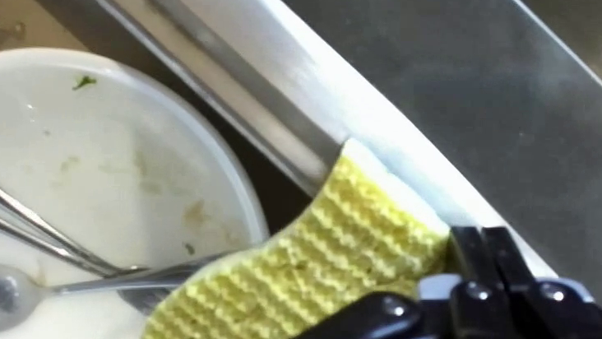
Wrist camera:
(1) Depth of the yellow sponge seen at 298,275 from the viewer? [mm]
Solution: 181 mm
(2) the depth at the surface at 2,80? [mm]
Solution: 309 mm
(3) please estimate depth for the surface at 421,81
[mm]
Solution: 178 mm
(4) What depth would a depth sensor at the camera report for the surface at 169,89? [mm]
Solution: 297 mm
